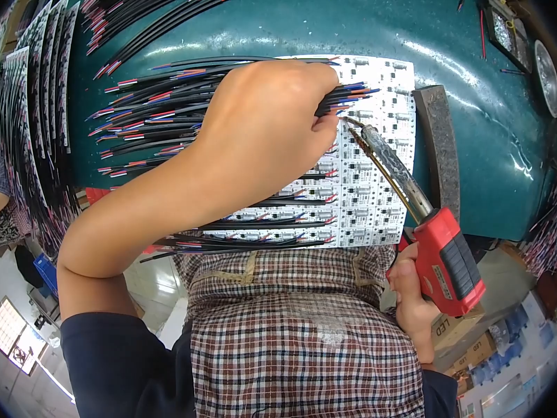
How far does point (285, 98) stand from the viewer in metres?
0.098

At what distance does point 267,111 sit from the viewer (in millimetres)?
101

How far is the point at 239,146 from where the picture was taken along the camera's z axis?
11.0cm

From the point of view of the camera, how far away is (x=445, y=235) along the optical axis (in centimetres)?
11.2

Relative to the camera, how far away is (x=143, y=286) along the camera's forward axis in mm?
1647

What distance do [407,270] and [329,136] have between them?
0.133 m

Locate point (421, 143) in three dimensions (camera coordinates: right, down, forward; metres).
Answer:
(0.148, -0.067, 0.177)

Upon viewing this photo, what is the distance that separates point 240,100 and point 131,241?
120mm

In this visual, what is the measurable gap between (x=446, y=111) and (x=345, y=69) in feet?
0.348

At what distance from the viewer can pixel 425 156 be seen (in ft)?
0.602

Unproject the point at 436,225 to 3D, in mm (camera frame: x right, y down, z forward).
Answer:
(107, 11, 115)

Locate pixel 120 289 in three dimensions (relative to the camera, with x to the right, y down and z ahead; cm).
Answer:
(-17.0, 8.8, 17.4)

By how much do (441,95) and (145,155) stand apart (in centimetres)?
32.0

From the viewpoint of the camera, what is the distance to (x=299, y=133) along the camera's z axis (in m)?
0.110

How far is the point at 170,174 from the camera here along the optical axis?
12.2 cm

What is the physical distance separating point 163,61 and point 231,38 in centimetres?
7.7

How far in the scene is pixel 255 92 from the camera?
101 millimetres
